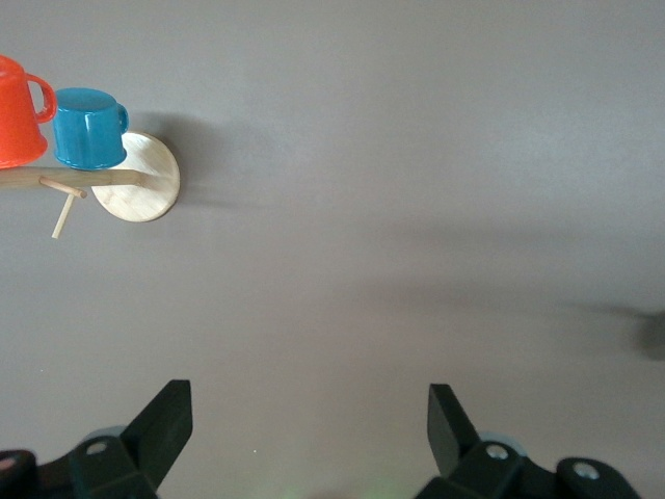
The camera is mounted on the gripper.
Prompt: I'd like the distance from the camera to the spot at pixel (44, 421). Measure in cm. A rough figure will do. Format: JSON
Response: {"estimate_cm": 68}

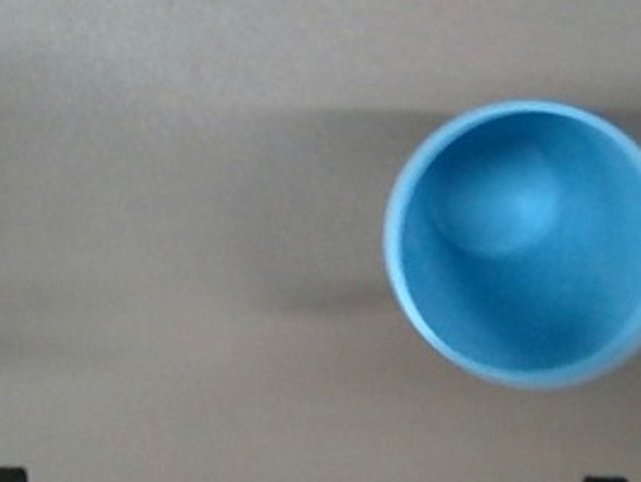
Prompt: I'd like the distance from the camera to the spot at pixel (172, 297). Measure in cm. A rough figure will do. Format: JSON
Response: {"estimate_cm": 37}

